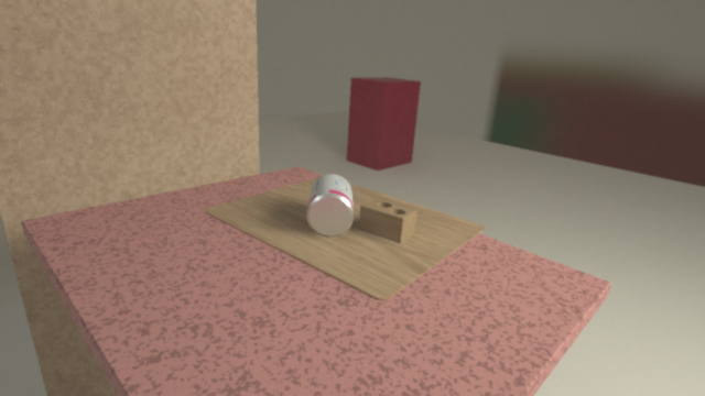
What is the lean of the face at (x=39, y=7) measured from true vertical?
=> 0°.
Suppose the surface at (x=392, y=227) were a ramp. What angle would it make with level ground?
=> 90°.
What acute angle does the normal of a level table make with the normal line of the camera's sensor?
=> 70°.
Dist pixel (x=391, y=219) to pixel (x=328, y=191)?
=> 10.8 cm.
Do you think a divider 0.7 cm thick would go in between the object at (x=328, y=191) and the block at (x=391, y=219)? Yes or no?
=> Yes.
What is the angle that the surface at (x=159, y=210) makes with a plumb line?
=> 90°.
